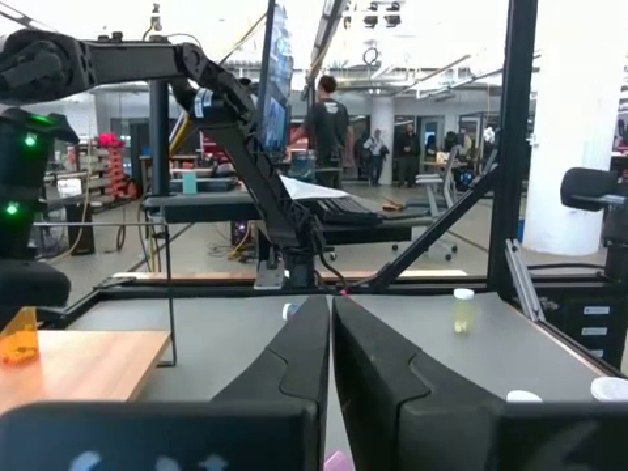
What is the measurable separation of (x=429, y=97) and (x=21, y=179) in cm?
421.5

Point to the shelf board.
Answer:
[66, 360]

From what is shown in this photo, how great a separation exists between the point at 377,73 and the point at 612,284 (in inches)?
143.67

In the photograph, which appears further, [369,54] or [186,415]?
[369,54]

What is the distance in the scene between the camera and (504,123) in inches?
27.95

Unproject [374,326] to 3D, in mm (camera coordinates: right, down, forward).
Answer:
(12, 18, 85)

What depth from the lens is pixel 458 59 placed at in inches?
158.12

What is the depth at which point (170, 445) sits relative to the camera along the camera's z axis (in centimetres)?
3.5

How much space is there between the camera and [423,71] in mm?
4100

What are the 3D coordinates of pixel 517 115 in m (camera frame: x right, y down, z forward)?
(0.329, -0.194, 0.704)

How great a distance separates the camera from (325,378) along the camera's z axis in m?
0.068

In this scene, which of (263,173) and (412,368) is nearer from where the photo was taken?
(412,368)

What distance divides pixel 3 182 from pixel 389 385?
373mm

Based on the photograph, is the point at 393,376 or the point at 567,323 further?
the point at 567,323

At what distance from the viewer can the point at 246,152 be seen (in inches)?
25.37

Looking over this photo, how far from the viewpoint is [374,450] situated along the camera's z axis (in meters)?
0.070

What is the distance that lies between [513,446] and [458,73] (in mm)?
4530

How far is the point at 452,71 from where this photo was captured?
4.073 m
